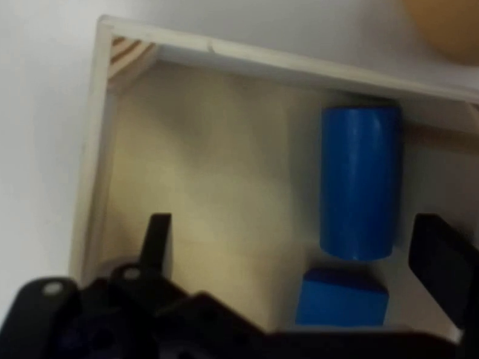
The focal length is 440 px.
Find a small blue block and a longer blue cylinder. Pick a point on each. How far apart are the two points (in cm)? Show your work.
Small blue block: at (342, 300), depth ≈ 19.2 cm
Longer blue cylinder: at (359, 184), depth ≈ 17.6 cm
Offset across the image ≈ 5.0 cm
Depth offset = 19.2 − 17.6 = 1.6 cm
Straight-line distance = √(offset across the image² + depth offset²) = √(5.0² + 1.6²) = 5.2 cm
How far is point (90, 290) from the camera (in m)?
0.116
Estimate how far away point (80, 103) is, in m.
0.182
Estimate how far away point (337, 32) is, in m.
0.192
